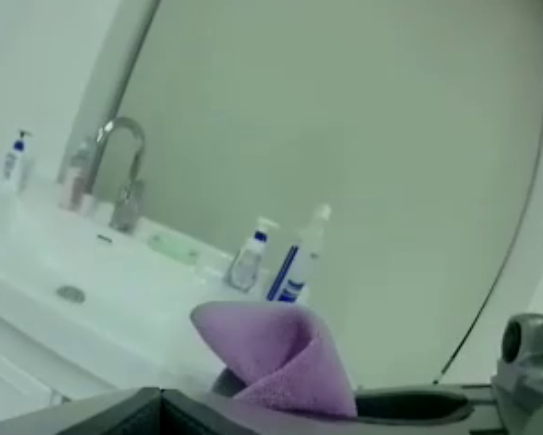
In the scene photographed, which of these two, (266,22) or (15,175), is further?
(266,22)

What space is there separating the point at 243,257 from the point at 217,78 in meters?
0.604

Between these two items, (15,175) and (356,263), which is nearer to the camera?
(15,175)

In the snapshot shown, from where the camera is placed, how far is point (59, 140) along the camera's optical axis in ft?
2.094

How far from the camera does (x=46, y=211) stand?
519mm

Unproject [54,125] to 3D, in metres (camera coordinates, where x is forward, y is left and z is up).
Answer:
(0.633, 0.606, 0.301)

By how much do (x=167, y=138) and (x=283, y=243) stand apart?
1.653 ft

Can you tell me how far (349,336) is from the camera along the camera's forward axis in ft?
3.173

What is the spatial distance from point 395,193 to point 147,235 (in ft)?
2.562

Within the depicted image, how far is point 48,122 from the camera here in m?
0.630

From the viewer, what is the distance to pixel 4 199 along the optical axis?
0.462 m

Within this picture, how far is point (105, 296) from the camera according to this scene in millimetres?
501

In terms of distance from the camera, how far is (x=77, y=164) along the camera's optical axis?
1.819 ft

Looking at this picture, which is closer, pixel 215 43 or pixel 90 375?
pixel 90 375

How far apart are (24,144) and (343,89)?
38.23 inches

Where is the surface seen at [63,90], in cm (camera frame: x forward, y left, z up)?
(63.4, 57.1, 40.7)

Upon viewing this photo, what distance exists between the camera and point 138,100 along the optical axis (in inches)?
32.92

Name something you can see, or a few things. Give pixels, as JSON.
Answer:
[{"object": "cloth", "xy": [287, 351]}]
